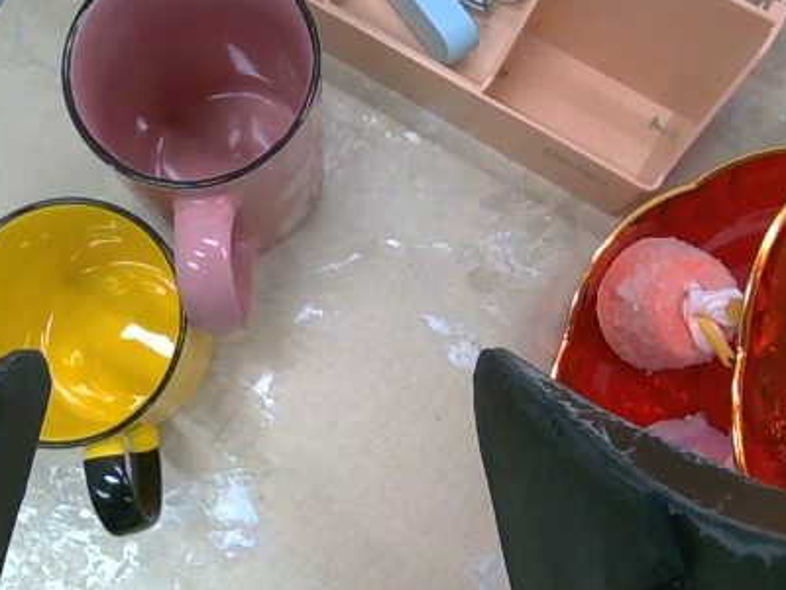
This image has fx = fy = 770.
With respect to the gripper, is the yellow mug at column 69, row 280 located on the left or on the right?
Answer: Left.
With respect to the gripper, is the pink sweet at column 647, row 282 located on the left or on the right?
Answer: Right.
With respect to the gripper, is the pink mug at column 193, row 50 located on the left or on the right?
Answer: Left.
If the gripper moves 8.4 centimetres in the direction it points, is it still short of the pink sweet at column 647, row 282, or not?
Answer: Yep.
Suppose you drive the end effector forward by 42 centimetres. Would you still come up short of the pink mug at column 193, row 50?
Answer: Nope.
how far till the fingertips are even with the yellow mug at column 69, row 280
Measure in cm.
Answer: Approximately 13.4 centimetres.
